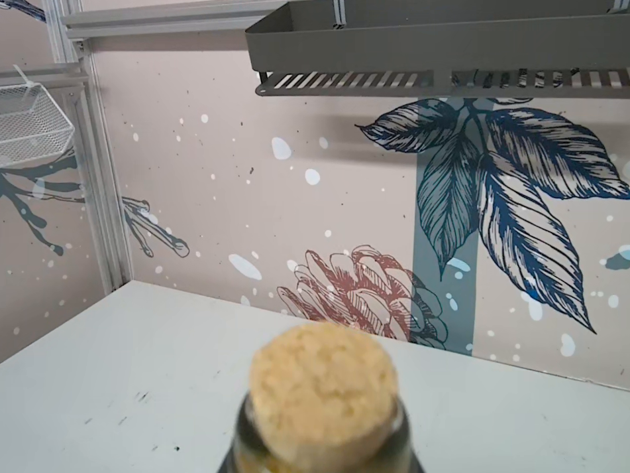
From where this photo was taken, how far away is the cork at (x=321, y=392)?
2.7 inches.
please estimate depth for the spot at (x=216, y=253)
30.0 inches.
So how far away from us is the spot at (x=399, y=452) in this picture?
2.7 inches.
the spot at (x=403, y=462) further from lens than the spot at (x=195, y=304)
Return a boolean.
False
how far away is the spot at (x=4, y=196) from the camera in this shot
26.3 inches.
